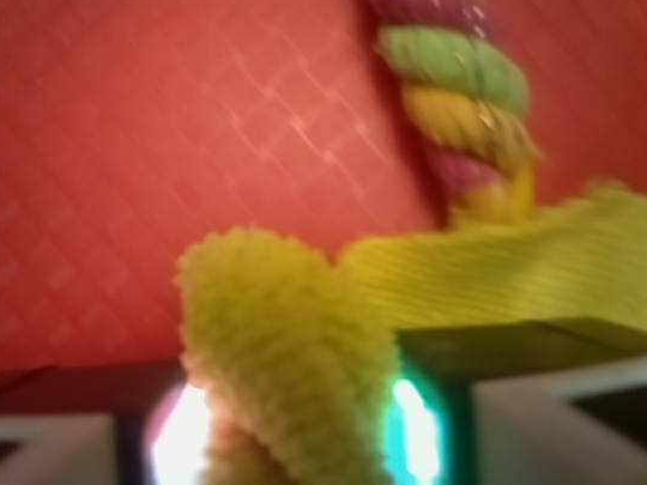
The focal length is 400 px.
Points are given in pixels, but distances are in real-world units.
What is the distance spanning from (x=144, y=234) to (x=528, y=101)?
77 mm

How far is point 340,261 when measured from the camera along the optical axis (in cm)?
7.4

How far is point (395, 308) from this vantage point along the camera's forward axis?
0.07m

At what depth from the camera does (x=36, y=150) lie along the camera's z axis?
0.227 ft

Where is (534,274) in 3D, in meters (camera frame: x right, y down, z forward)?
(0.038, 0.006, 0.071)

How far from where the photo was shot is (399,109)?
0.242ft

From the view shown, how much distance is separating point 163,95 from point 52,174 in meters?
0.03

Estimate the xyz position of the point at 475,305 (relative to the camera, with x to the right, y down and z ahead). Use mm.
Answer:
(27, 11, 70)

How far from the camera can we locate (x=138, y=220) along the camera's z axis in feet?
0.23

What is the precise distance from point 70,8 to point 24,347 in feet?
0.22

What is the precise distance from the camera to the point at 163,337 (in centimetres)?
7.2

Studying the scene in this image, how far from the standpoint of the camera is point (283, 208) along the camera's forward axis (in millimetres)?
73

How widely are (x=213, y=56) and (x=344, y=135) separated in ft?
0.09

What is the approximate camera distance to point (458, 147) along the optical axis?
0.207ft

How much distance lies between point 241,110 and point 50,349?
0.06 metres

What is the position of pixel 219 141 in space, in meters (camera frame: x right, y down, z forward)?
(-0.019, -0.019, 0.072)

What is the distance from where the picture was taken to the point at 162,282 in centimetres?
7.2
